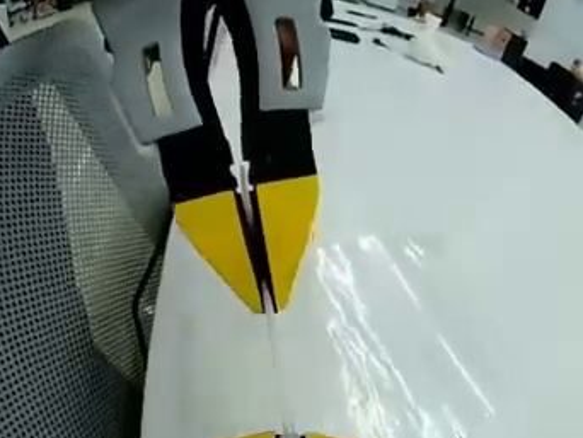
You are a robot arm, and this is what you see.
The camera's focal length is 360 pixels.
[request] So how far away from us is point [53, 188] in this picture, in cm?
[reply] Looks like 17.4 centimetres.
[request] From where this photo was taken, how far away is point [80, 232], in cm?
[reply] Looks like 19.2 centimetres.
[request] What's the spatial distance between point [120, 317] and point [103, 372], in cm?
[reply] Looks like 4.0 centimetres.
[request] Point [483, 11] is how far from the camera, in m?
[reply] Point [483, 11] sits about 4.483 metres away.
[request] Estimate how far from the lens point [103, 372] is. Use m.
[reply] It's 0.175 metres away.
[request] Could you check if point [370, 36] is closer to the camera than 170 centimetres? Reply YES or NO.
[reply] YES
